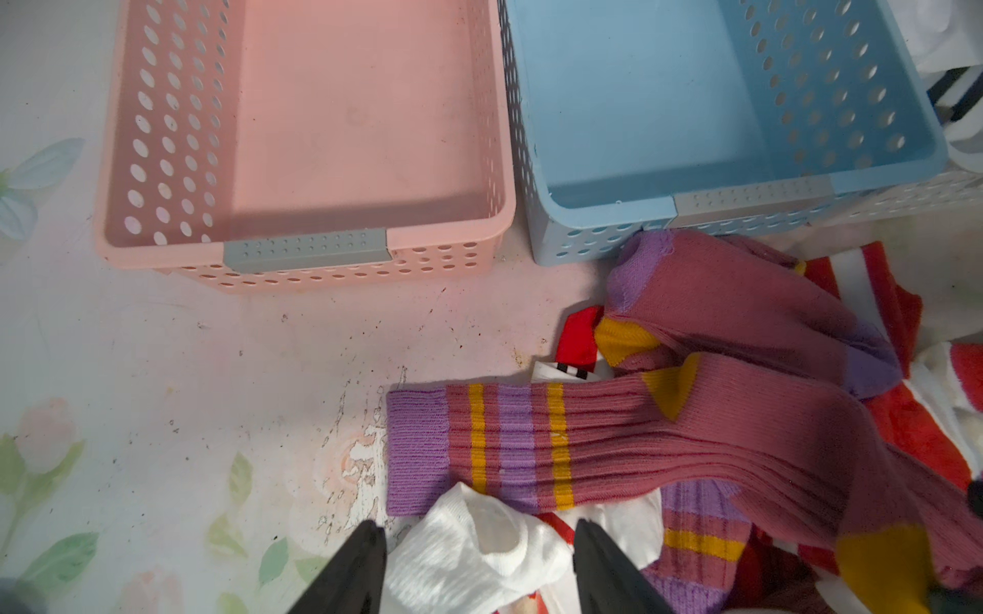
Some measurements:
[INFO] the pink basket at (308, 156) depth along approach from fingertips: 234 millimetres
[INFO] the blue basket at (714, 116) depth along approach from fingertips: 249 millimetres
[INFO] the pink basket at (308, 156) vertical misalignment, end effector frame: up 78 millimetres
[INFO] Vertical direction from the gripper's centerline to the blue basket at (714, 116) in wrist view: up
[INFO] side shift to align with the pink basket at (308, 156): left 134 millimetres
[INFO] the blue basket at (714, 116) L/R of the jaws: right
